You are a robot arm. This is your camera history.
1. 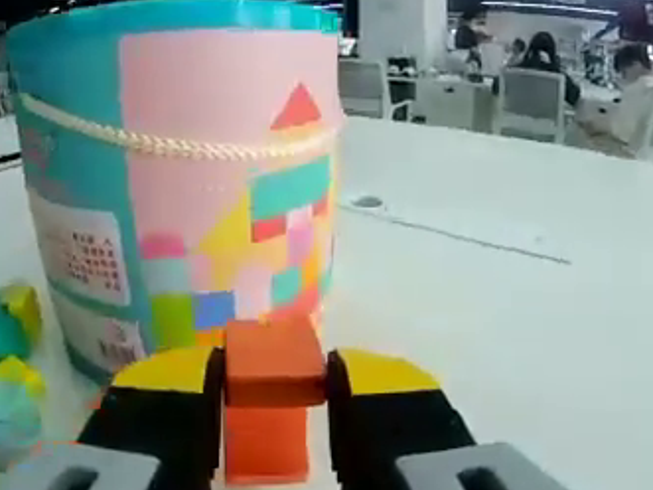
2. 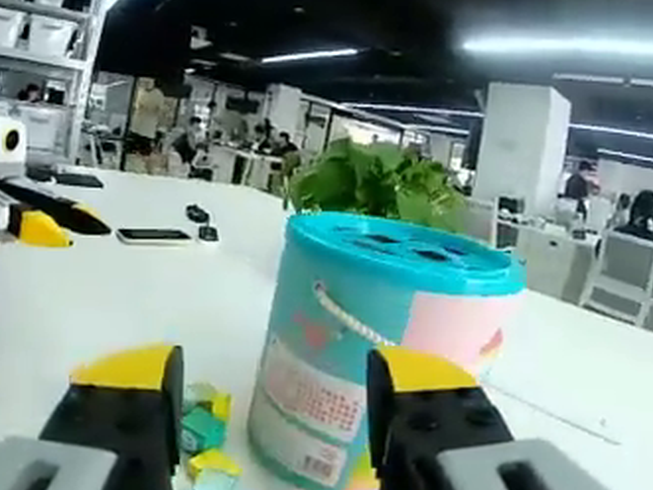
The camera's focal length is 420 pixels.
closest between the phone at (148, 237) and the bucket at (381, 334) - The bucket.
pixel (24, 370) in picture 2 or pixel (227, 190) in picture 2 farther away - Pixel (227, 190) in picture 2.
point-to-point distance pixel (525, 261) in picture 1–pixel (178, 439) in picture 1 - 37.8 cm.
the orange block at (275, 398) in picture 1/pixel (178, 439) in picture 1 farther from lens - The orange block at (275, 398) in picture 1.
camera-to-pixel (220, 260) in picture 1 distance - 18.1 cm.
